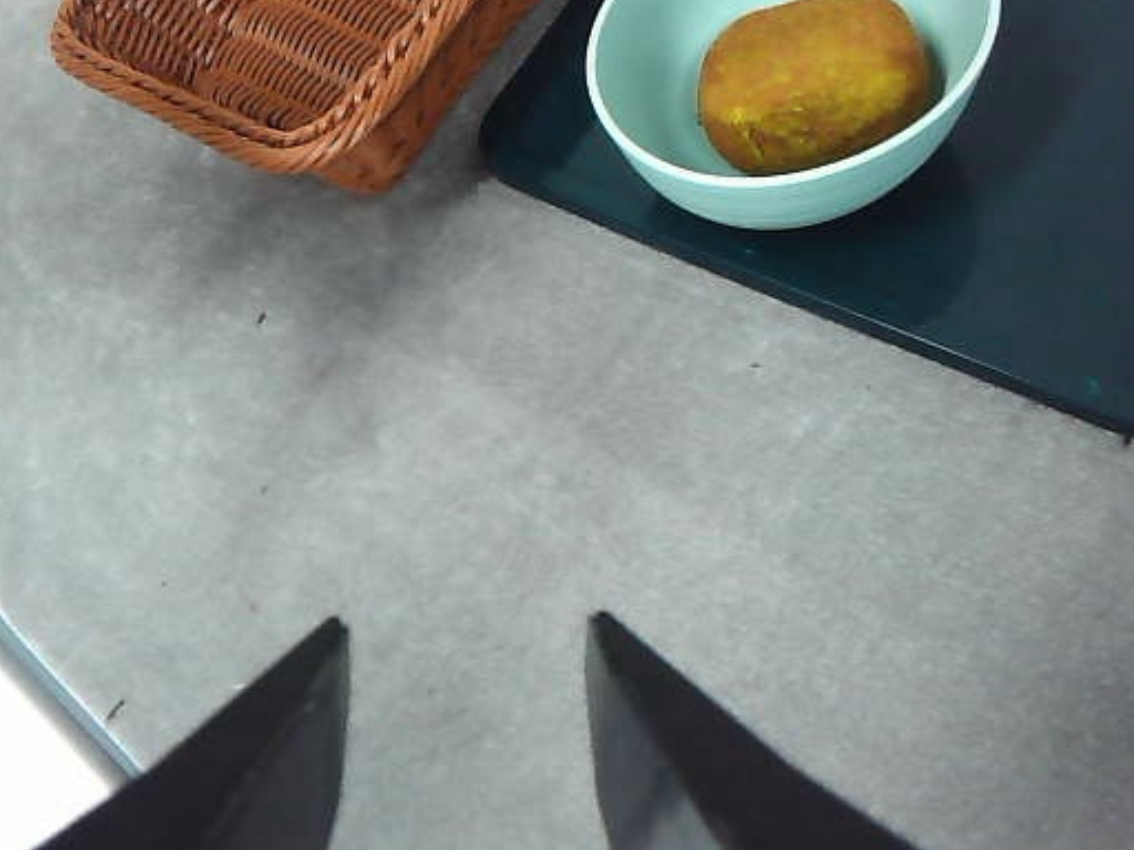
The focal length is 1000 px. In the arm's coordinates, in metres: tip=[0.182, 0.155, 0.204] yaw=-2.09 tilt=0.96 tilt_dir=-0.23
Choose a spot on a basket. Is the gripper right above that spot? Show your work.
Basket: at (291, 36)
Spot straight below the gripper: (720, 843)
Error right in the image ≈ -0.147 m
Error up in the image ≈ 0.344 m
Image right, in the arm's axes = (cos(yaw), sin(yaw)) = (cos(-2.09), sin(-2.09)) = (-0.496, -0.868)
Image up, in the arm's axes = (-sin(yaw), cos(yaw)) = (0.868, -0.496)
Move = error right × image right + error up × image up = -0.147 × (-0.496, -0.868) + 0.344 × (0.868, -0.496) = (0.372, -0.043) m
Target = tip + move = (0.182, 0.155) + (0.372, -0.043) = (0.554, 0.112) m
Distance to move = √(0.372² + (-0.043)²) = 0.374 m
Lined up (within 0.02 m)? 0.374 ≥ 0.02, so no
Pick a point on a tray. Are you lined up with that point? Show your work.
Tray: at (977, 257)
Spot straight below the gripper: (720, 843)
Error right in the image ≈ 0.101 m
Error up in the image ≈ 0.162 m
Image right, in the arm's axes = (cos(yaw), sin(yaw)) = (cos(-2.09), sin(-2.09)) = (-0.496, -0.868)
Image up, in the arm's axes = (-sin(yaw), cos(yaw)) = (0.868, -0.496)
Move = error right × image right + error up × image up = 0.101 × (-0.496, -0.868) + 0.162 × (0.868, -0.496) = (0.091, -0.168) m
Target = tip + move = (0.182, 0.155) + (0.091, -0.168) = (0.273, -0.013) m
Distance to move = √(0.091² + (-0.168)²) = 0.191 m
Lined up (within 0.02 m)? 0.191 ≥ 0.02, so no
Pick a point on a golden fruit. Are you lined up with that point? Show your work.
Golden fruit: at (813, 78)
Spot straight below the gripper: (720, 843)
Error right in the image ≈ 0.063 m
Error up in the image ≈ 0.206 m
Image right, in the arm's axes = (cos(yaw), sin(yaw)) = (cos(-2.09), sin(-2.09)) = (-0.496, -0.868)
Image up, in the arm's axes = (-sin(yaw), cos(yaw)) = (0.868, -0.496)
Move = error right × image right + error up × image up = 0.063 × (-0.496, -0.868) + 0.206 × (0.868, -0.496) = (0.148, -0.157) m
Target = tip + move = (0.182, 0.155) + (0.148, -0.157) = (0.330, -0.002) m
Distance to move = √(0.148² + (-0.157)²) = 0.216 m
Lined up (within 0.02 m)? 0.216 ≥ 0.02, so no
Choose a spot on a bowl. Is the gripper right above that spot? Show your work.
Bowl: at (669, 127)
Spot straight below the gripper: (720, 843)
Error right in the image ≈ 0.016 m, after correcting for the viewing angle (in raw pixels, the point is left of the landing spot)
Error up in the image ≈ 0.227 m
Image right, in the arm's axes = (cos(yaw), sin(yaw)) = (cos(-2.09), sin(-2.09)) = (-0.496, -0.868)
Image up, in the arm's axes = (-sin(yaw), cos(yaw)) = (0.868, -0.496)
Move = error right × image right + error up × image up = 0.016 × (-0.496, -0.868) + 0.227 × (0.868, -0.496) = (0.189, -0.126) m
Target = tip + move = (0.182, 0.155) + (0.189, -0.126) = (0.371, 0.029) m
Distance to move = √(0.189² + (-0.126)²) = 0.227 m
Lined up (within 0.02 m)? 0.227 ≥ 0.02, so no
